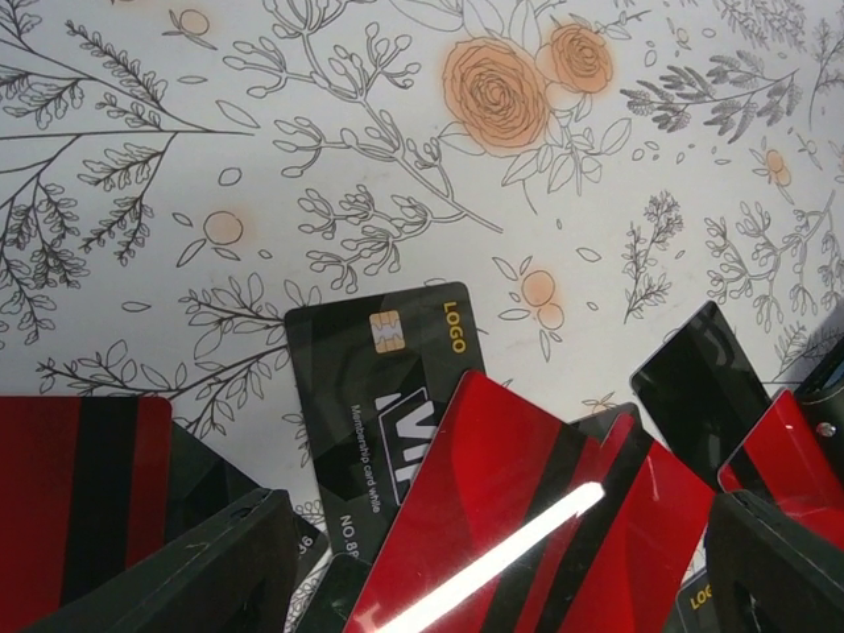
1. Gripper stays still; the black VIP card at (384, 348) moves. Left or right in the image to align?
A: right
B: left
A: right
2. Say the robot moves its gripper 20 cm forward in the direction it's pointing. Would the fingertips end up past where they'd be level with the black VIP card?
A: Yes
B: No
A: Yes
